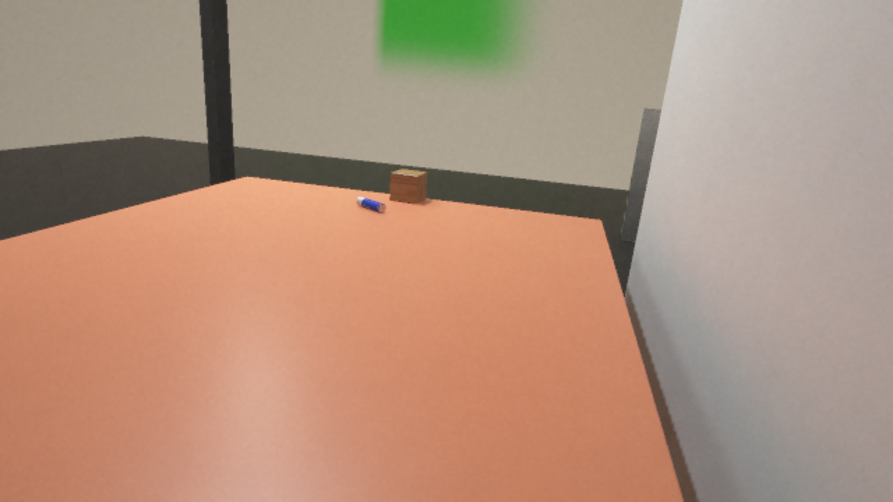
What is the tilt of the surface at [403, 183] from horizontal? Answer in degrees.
90 degrees

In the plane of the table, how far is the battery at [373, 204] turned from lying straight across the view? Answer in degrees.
43 degrees

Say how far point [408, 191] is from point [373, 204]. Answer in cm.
11 centimetres

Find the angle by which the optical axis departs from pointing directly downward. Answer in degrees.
72 degrees

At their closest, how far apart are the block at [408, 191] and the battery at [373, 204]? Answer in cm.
7 centimetres

